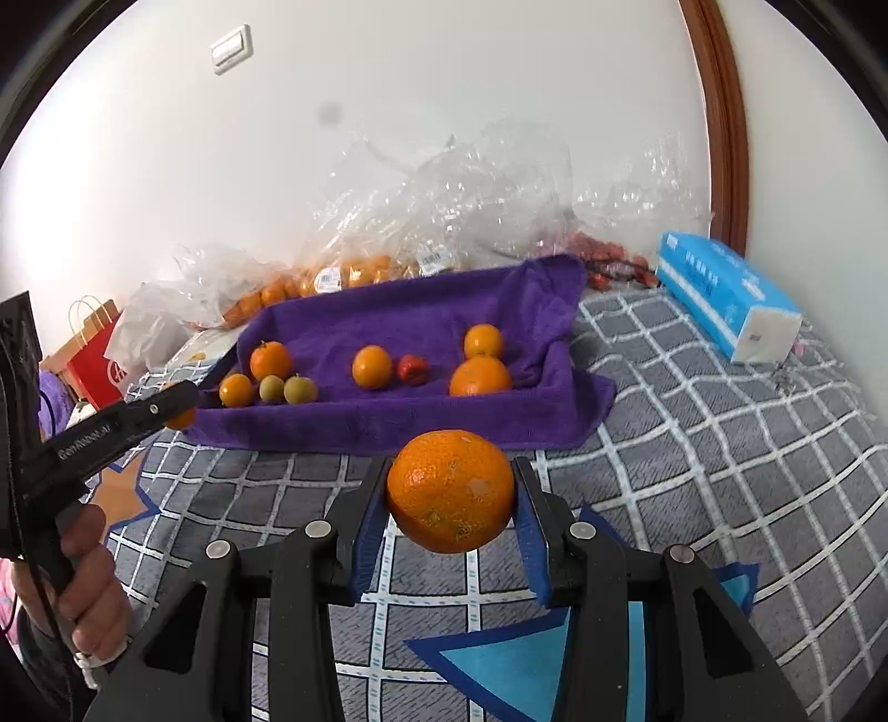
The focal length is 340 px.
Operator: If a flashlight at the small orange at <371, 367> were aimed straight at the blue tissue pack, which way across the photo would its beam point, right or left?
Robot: right
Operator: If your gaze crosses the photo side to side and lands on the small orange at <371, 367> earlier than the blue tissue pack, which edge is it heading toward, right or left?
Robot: right
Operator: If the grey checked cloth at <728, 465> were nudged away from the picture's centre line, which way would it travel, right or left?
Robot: right
